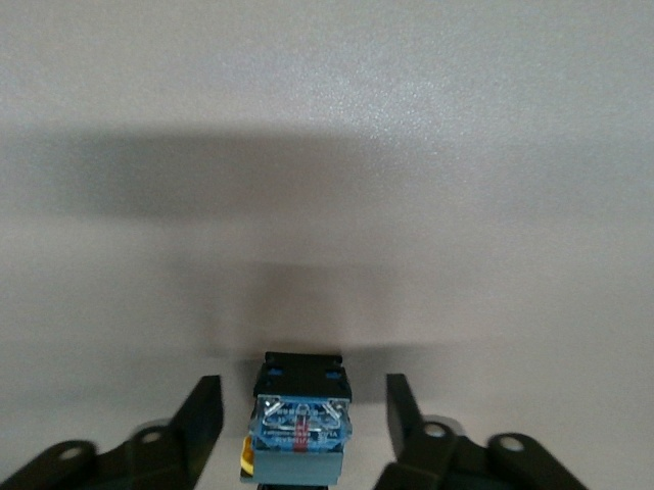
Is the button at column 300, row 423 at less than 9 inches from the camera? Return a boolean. True
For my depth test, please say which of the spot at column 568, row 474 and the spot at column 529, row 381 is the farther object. The spot at column 529, row 381
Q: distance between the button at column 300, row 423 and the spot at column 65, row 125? Around 5.1 inches
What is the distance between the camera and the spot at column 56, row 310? Around 5.9 inches
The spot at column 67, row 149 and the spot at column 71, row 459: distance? Around 3.8 inches
